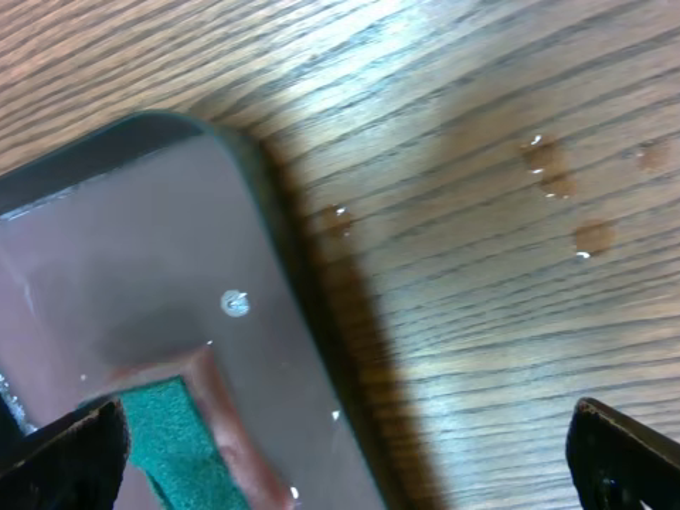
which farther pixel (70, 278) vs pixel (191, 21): pixel (70, 278)
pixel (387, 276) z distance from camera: 174 mm
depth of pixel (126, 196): 179 mm
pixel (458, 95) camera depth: 148 mm
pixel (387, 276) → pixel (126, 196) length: 106 mm
